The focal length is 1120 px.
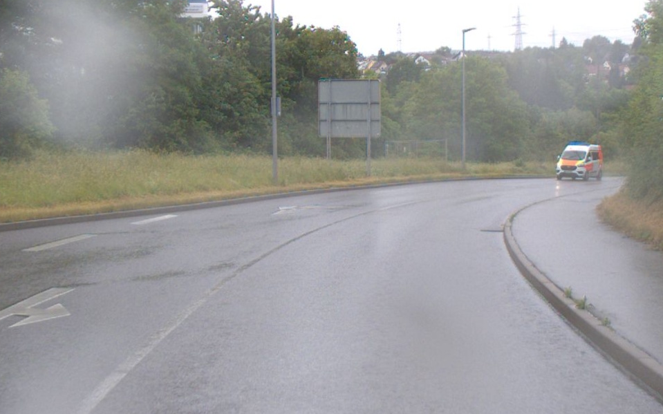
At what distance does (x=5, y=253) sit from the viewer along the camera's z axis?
15620 mm

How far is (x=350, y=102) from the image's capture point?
51.2 metres

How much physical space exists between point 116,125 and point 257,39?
15.6m

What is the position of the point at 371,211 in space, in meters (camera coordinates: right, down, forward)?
(1.07, 0.11, 29.74)

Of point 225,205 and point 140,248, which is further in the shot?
point 225,205

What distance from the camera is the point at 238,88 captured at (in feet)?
223

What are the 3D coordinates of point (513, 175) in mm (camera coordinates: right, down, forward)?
(11343, -1879, 70102)

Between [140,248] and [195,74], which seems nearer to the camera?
[140,248]

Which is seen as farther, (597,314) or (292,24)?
(292,24)

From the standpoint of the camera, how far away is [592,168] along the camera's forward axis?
75.1 m

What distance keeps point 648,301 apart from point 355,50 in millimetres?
67931

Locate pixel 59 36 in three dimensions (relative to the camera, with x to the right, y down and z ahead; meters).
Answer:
(-11.84, -7.05, 47.90)

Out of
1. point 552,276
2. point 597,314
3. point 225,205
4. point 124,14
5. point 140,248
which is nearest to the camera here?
point 597,314

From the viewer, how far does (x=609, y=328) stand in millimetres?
9818

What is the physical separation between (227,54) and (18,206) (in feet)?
164

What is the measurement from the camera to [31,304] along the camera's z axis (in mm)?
11007

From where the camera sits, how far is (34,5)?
48.7m

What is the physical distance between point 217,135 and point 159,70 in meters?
5.75

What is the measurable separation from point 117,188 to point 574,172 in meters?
51.9

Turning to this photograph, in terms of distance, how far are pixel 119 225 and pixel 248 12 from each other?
5221 cm

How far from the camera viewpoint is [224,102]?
67.1 metres

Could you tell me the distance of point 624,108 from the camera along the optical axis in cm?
2964

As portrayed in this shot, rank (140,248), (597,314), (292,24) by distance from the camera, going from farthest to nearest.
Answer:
(292,24) → (140,248) → (597,314)
